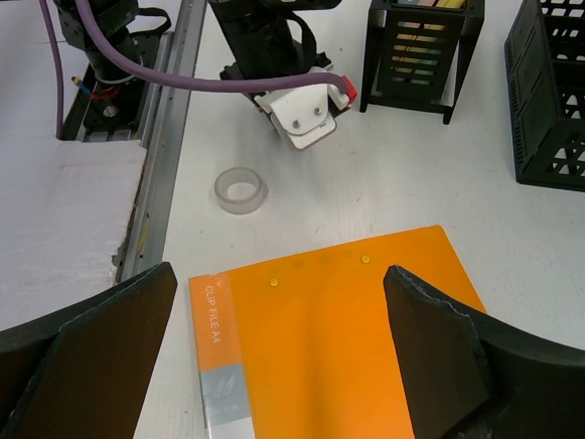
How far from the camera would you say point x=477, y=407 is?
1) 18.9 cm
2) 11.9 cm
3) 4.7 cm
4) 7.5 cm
4
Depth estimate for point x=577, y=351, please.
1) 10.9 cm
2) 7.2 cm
2
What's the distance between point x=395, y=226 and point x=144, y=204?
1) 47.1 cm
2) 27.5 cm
2
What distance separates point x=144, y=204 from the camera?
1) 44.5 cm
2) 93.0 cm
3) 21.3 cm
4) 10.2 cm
1
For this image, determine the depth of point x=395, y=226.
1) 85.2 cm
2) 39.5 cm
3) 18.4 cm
2
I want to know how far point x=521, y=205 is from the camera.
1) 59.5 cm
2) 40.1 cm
2
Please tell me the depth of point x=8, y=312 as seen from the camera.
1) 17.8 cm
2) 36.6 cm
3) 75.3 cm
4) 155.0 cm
2
